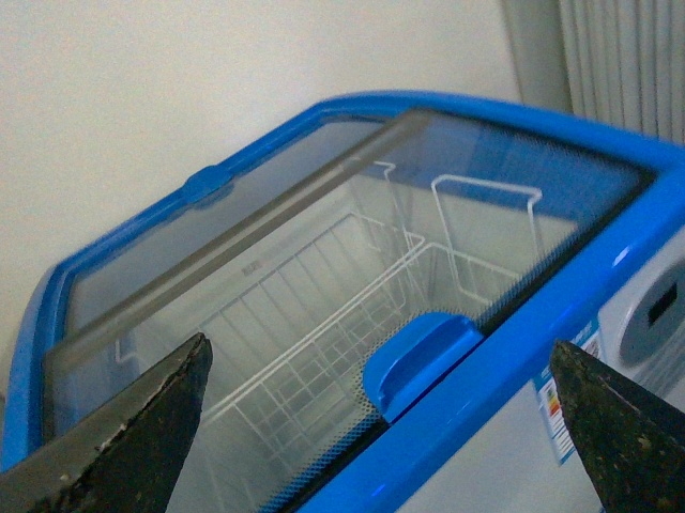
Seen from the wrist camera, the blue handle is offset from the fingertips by 39 mm right.
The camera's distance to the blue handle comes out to 252 mm.
